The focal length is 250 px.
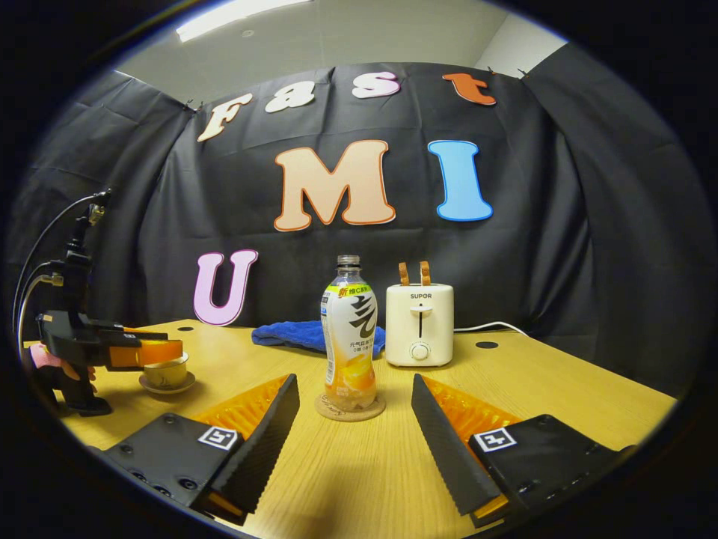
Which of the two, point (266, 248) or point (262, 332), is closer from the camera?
point (262, 332)

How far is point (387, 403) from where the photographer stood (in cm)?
28.6

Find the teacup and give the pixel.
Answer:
(166, 372)

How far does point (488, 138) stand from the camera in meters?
0.61

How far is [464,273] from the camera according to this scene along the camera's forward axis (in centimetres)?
63.6

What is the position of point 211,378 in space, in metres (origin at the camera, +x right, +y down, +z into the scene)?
(-0.266, 0.218, 0.328)

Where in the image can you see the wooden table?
[556, 397]

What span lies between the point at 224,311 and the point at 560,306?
44.82 inches

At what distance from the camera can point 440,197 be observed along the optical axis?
2.140 ft

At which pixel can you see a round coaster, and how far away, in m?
[351, 410], 0.255 m

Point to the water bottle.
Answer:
(348,337)

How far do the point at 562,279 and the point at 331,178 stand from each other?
32.11 inches

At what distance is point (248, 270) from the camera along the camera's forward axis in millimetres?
788

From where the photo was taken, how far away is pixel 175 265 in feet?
2.71

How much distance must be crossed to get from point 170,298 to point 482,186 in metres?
1.29

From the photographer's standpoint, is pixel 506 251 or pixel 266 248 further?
pixel 266 248

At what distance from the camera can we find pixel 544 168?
0.54m

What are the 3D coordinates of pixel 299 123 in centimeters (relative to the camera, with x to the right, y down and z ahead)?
(-23.8, -65.8, 77.1)

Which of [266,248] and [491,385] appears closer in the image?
[491,385]

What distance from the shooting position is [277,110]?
0.81 metres

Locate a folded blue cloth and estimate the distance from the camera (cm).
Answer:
(303, 335), 52.4 cm

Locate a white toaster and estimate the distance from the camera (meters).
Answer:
(419,326), 0.406 meters

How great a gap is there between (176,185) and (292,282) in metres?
0.84
